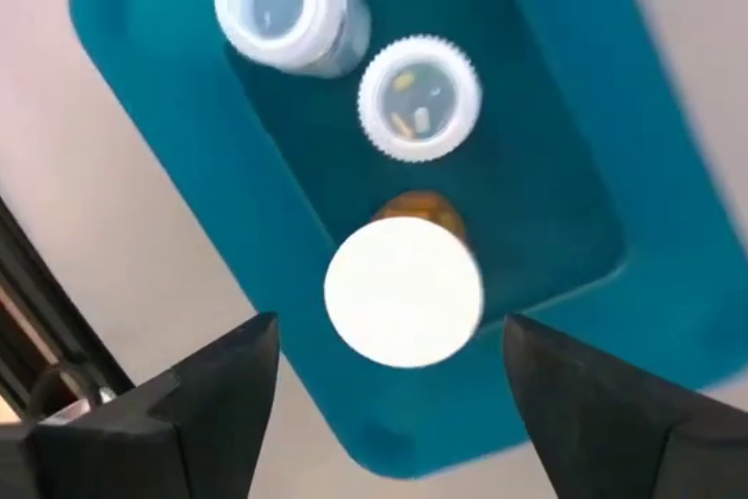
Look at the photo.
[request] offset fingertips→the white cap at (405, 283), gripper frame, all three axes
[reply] 0.3 cm right, 1.0 cm up and 0.8 cm forward from the fingertips.
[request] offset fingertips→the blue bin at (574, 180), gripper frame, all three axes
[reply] 7.4 cm right, 2.3 cm up and 7.3 cm forward from the fingertips.
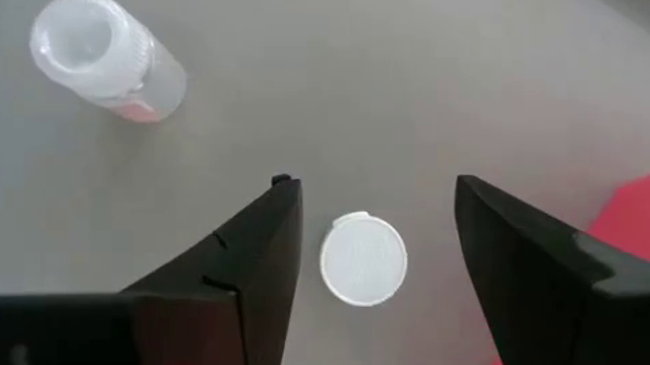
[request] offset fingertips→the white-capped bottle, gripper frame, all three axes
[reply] 9.1 cm left, 2.9 cm up and 4.5 cm forward from the fingertips.
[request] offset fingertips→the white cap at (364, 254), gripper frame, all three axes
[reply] 0.4 cm left, 5.6 cm down and 5.7 cm forward from the fingertips.
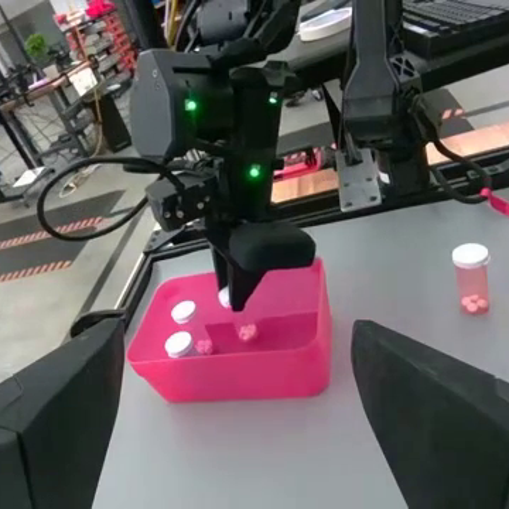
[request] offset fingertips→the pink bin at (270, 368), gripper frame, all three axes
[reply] 5.1 cm right, 16.4 cm down and 23.6 cm forward from the fingertips.
